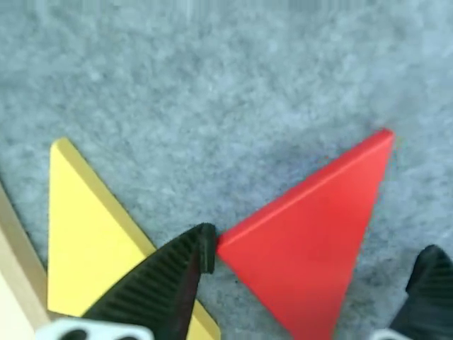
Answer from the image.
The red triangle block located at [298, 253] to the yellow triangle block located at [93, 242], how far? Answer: 2.8 in.
